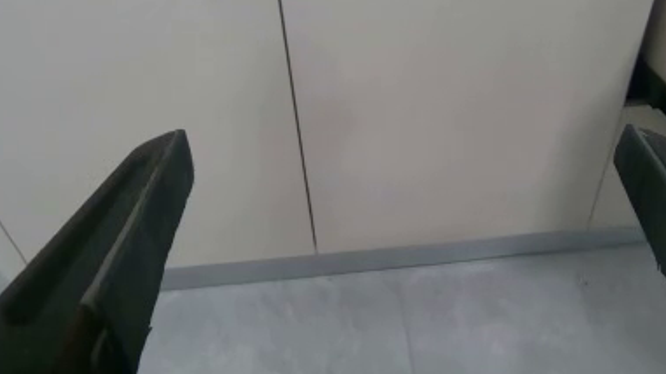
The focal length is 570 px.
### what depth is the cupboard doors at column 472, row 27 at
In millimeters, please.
627

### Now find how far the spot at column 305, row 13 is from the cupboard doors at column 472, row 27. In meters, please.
0.189

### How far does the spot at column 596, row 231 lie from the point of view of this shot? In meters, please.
0.945

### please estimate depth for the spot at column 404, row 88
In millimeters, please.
678

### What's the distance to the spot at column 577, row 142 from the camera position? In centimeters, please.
74.8

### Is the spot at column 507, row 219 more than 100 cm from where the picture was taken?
Nope

